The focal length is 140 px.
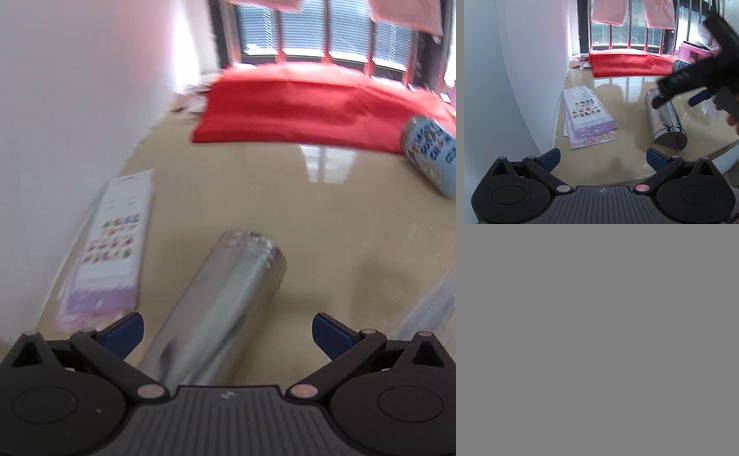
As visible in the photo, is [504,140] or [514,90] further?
[504,140]

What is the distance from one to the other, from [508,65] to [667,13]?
95.2cm

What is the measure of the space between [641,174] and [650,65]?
1.878 ft

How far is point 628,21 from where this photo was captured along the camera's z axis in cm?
76.0

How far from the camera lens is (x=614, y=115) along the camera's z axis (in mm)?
319

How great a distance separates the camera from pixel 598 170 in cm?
20.3

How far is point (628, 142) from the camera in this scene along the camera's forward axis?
25.0 centimetres

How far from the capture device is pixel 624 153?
0.23 meters

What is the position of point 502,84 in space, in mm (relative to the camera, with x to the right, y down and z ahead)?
(-98, -28, 106)

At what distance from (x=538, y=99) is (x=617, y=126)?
0.546 feet

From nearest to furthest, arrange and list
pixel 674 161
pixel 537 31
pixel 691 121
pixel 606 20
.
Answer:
pixel 674 161 < pixel 537 31 < pixel 691 121 < pixel 606 20

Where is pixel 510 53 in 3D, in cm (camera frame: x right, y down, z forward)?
(-9.2, -6.0, 10.5)

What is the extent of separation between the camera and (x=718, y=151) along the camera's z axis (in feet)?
0.68

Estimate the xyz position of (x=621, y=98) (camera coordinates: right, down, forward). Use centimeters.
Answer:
(5.6, -3.9, 38.4)

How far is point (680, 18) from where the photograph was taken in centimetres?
77.0

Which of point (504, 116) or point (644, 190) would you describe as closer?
point (644, 190)

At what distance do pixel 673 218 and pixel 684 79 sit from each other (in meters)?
0.14

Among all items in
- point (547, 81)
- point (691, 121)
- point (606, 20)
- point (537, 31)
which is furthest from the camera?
point (606, 20)

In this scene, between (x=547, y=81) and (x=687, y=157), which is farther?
(x=547, y=81)

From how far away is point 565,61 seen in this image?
1.800ft

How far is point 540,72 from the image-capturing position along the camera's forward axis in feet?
0.70

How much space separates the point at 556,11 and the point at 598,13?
0.43 metres

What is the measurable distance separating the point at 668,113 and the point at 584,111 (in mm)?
197
